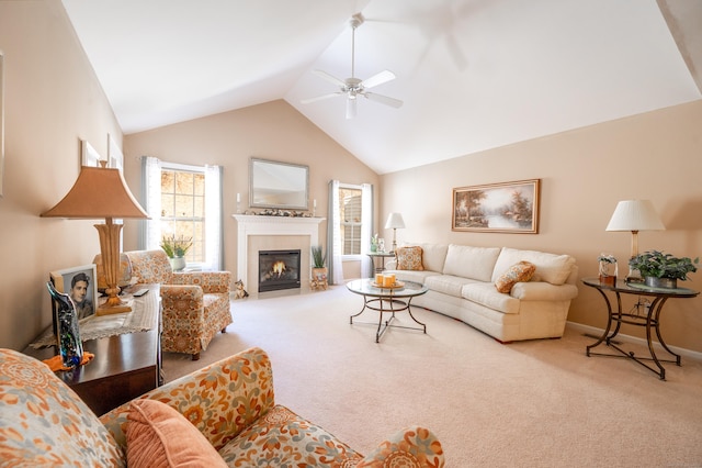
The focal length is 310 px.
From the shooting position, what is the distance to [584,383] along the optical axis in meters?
2.49

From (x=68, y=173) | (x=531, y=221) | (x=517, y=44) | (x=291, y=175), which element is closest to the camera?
(x=68, y=173)

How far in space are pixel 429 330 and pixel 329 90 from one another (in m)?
3.84

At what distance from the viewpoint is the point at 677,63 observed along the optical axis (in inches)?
107

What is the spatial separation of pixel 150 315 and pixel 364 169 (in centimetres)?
551

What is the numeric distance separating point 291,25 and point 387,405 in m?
3.36

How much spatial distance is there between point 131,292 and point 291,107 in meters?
4.47

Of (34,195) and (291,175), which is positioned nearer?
(34,195)

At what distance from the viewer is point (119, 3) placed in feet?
5.96

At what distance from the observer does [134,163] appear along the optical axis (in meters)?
4.45

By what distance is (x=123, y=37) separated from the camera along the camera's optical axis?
216 cm

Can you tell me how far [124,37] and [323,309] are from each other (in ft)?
11.9

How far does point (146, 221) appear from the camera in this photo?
446 centimetres

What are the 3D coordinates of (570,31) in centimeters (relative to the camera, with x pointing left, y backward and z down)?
(-200, -280, -184)

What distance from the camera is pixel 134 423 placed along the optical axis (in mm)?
813

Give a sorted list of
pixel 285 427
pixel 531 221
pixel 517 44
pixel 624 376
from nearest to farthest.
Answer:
1. pixel 285 427
2. pixel 624 376
3. pixel 517 44
4. pixel 531 221

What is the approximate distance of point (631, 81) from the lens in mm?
3023

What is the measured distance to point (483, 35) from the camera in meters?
3.15

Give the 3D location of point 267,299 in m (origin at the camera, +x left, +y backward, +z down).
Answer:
(1.40, -5.14, 1.09)

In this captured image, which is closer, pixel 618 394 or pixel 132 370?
pixel 132 370

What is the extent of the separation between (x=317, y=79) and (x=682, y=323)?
527 centimetres

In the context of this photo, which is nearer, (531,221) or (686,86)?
(686,86)

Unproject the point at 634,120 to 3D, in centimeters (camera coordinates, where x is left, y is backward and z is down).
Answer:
(-305, -332, -122)
